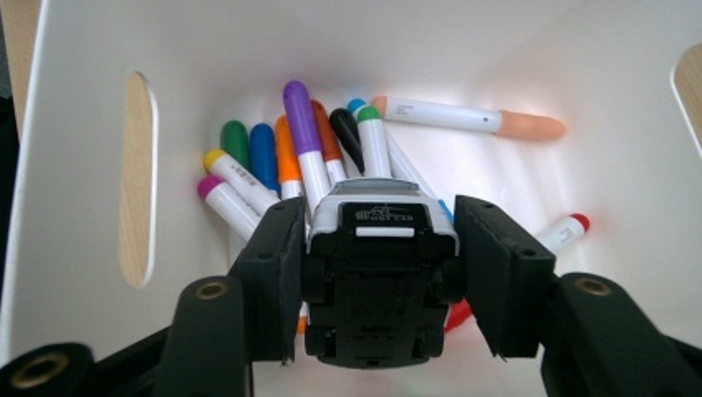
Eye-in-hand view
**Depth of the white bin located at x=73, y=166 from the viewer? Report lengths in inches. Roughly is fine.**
4 in

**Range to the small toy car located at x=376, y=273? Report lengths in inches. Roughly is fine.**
3 in

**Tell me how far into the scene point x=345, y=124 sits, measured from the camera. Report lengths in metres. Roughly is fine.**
0.23 m

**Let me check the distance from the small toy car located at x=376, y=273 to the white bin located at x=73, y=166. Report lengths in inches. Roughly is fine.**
3 in

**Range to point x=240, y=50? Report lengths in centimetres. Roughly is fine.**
19 cm

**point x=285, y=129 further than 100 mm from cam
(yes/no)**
Yes

